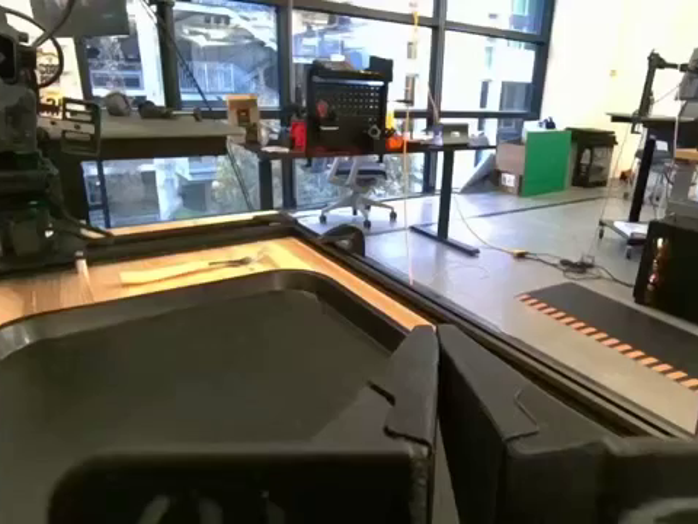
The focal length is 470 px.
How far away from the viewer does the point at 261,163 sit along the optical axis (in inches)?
107.10

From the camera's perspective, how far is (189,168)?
11.656 ft

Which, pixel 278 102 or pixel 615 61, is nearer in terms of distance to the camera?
pixel 278 102

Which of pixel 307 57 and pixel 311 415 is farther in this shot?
pixel 307 57

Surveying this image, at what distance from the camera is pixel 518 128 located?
5245 millimetres

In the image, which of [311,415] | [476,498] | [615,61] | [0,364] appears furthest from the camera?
[615,61]

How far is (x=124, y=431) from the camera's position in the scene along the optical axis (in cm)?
36.2

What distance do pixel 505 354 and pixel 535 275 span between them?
266.1cm

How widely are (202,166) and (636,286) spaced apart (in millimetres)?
3023

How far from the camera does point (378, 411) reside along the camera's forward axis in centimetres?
6.5

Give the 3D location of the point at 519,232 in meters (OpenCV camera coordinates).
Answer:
(1.410, -0.246, 3.764)

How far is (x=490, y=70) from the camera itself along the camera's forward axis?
15.792ft

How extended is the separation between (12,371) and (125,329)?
99mm

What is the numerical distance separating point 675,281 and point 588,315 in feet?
1.630

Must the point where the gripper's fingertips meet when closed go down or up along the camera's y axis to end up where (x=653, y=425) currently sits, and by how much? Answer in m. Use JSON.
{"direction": "down", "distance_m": 0.106}

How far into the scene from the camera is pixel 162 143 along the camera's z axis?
107.2 cm

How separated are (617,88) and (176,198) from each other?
447.9 cm

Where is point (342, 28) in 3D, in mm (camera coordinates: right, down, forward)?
(-45, -1885, 3814)

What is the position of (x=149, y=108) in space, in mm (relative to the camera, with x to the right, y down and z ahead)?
(-534, -413, 1320)

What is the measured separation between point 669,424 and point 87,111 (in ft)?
2.075

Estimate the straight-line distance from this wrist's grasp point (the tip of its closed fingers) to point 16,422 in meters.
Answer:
0.391

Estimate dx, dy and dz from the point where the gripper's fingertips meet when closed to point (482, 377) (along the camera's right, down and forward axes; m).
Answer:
(0.001, 0.000, -0.032)

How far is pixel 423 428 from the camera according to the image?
60 mm

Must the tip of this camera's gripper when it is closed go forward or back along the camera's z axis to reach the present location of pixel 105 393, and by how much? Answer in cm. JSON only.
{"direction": "forward", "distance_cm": 29.9}

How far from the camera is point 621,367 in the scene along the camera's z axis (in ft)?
6.268

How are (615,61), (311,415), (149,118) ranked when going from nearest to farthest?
1. (311,415)
2. (149,118)
3. (615,61)

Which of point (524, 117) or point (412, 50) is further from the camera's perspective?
point (524, 117)
